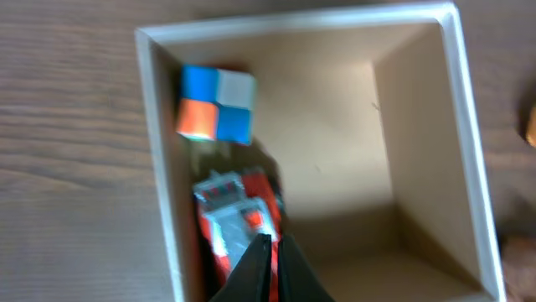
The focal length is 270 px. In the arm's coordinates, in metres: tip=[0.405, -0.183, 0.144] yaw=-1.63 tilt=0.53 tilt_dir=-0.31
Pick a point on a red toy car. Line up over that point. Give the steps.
Red toy car: at (237, 220)
Where the gripper would land: (250, 212)
Offset right in the image ~ -0.008 m
Offset up in the image ~ -0.003 m
Image right, in the arm's axes = (cos(yaw), sin(yaw)) = (cos(-1.63), sin(-1.63)) = (-0.059, -0.998)
Image up, in the arm's axes = (-sin(yaw), cos(yaw)) = (0.998, -0.059)
Move = offset right * image right + offset up * image up = -0.008 * (-0.059, -0.998) + (-0.003) * (0.998, -0.059) = (-0.003, 0.008) m
Target = tip + move = (0.405, -0.183) + (-0.003, 0.008) = (0.402, -0.175) m
Distance to move = sqrt((-0.003)**2 + 0.008**2) = 0.009 m
Lined up before moving (within 0.02 m)? 0.009 < 0.02, so yes
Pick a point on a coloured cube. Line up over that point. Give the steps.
Coloured cube: at (216, 104)
Where the gripper would land: (250, 212)
Offset right in the image ~ -0.023 m
Offset up in the image ~ 0.072 m
Image right, in the arm's axes = (cos(yaw), sin(yaw)) = (cos(-1.63), sin(-1.63)) = (-0.059, -0.998)
Image up, in the arm's axes = (-sin(yaw), cos(yaw)) = (0.998, -0.059)
Move = offset right * image right + offset up * image up = -0.023 * (-0.059, -0.998) + 0.072 * (0.998, -0.059) = (0.073, 0.019) m
Target = tip + move = (0.405, -0.183) + (0.073, 0.019) = (0.478, -0.164) m
Distance to move = sqrt(0.073**2 + 0.019**2) = 0.075 m
Lined up before moving (within 0.02 m)? 0.075 >= 0.02, so no
